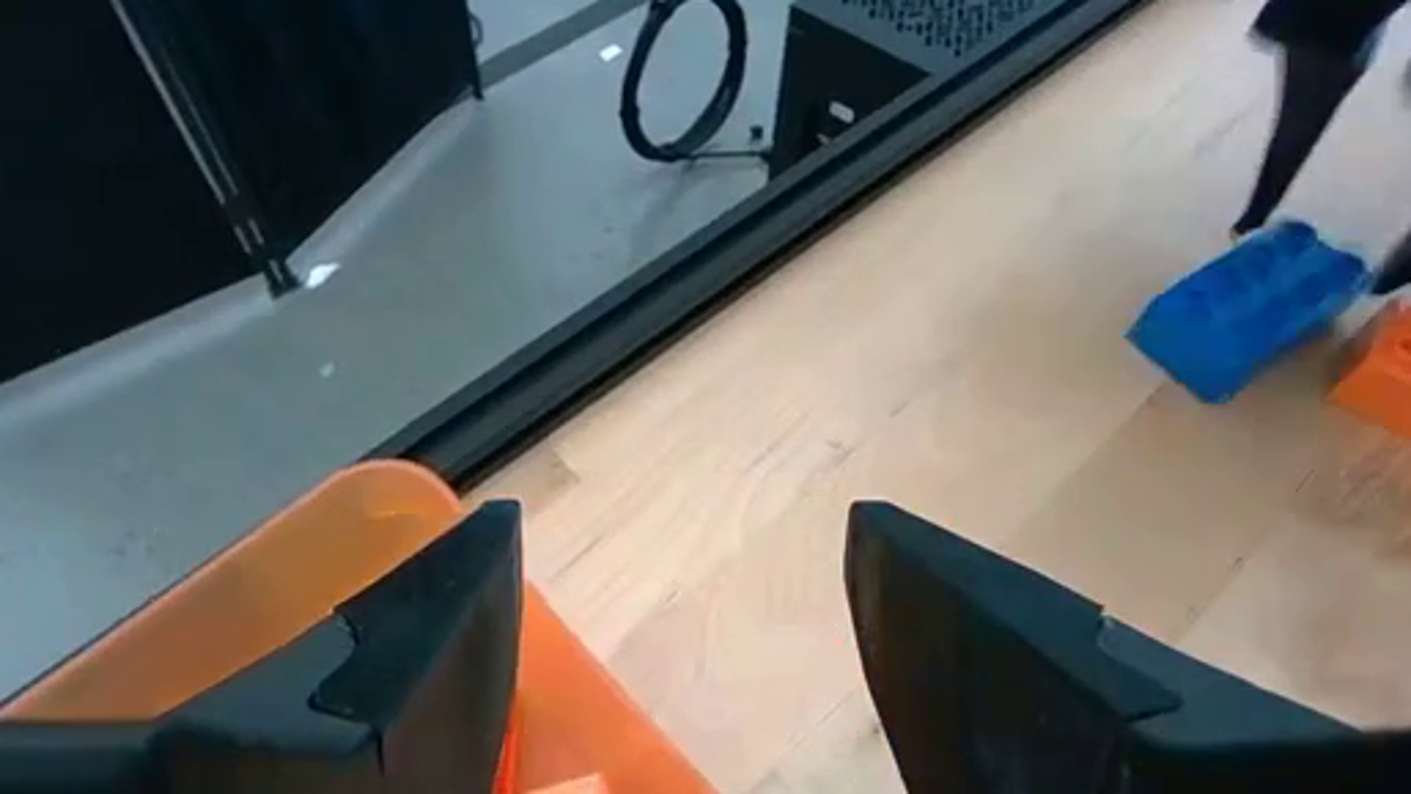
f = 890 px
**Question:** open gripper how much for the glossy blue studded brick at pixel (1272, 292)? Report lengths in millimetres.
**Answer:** Probably around 32 mm.

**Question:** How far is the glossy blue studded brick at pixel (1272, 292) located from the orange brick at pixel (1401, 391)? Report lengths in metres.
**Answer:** Somewhere around 0.043 m.

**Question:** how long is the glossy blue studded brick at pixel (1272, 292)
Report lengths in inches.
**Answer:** Around 2.4 in long.

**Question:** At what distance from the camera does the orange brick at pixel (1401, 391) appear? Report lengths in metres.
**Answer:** I'd say 0.253 m.

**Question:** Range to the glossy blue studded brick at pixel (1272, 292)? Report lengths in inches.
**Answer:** The glossy blue studded brick at pixel (1272, 292) sits about 10.4 in away.

